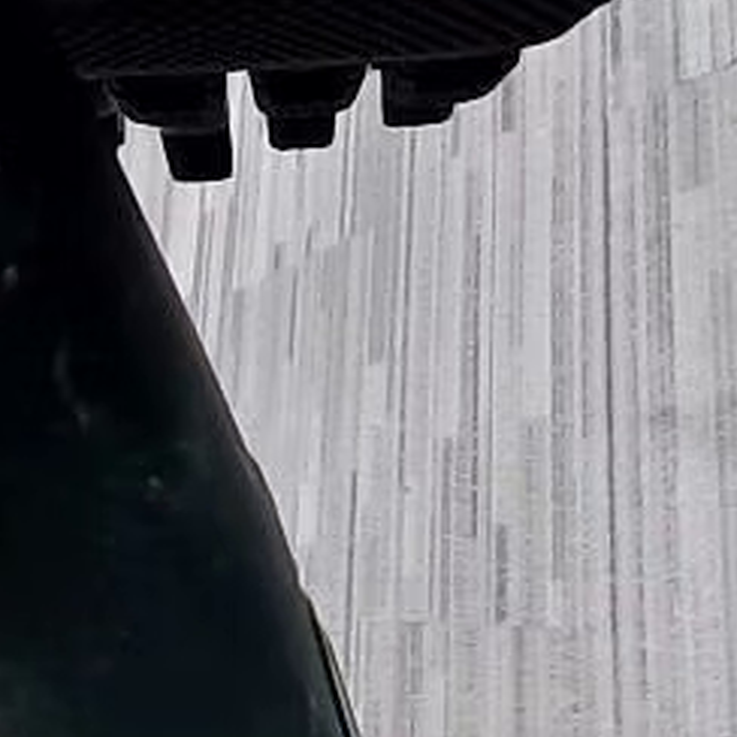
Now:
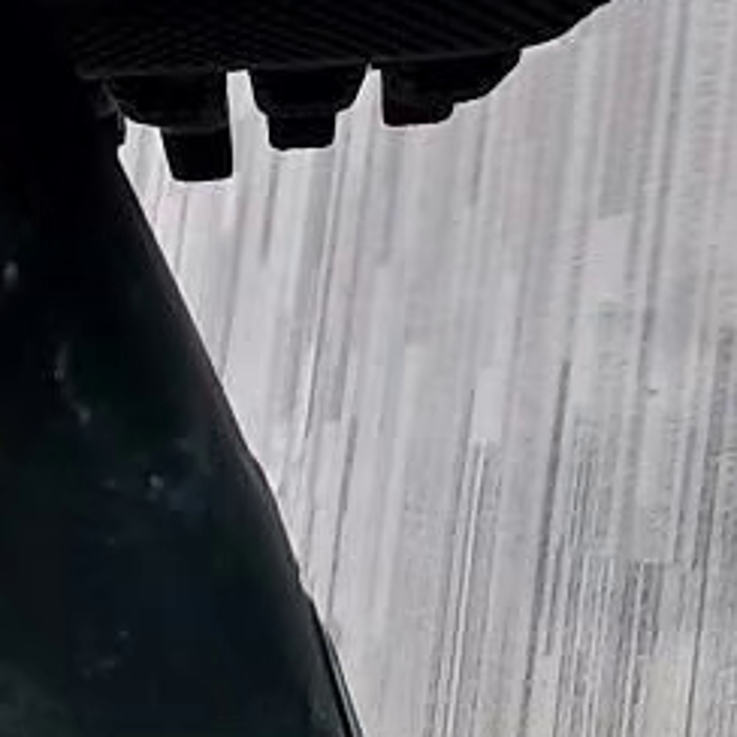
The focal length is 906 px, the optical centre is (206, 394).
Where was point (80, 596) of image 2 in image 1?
on the gripper
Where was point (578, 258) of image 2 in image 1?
[362, 402]
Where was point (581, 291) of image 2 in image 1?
[365, 427]
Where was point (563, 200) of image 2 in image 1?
[351, 360]
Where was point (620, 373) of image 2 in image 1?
[392, 487]
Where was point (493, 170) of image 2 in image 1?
[307, 339]
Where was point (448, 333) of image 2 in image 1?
[283, 467]
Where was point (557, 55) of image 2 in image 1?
[343, 254]
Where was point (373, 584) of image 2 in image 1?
hidden
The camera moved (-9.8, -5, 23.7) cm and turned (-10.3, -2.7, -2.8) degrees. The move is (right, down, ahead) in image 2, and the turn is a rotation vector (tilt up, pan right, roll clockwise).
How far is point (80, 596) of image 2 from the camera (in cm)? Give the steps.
Match in image 1: it moves with the camera, so can't triangulate
Depth by eye ≈ 6.2 cm
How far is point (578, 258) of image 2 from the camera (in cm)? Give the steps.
Match in image 1: (362, 402)
Lens distortion: small
With the camera's turn undone = (362, 402) rotated by (10.3, 2.7, 2.8) degrees = (412, 246)
Disparity in x = 412 − 578 = -166 px
Pixels from centre = 412 − 206 = 206 px
Depth = (focal length × move right − pixels from centre × move ahead) ÷ disparity = (906 × (-9.8) − 206 × 23.7) ÷ (-166) = (-8878.8 − 4882.2) ÷ (-166) = -13761 ÷ (-166) = 82.9 cm
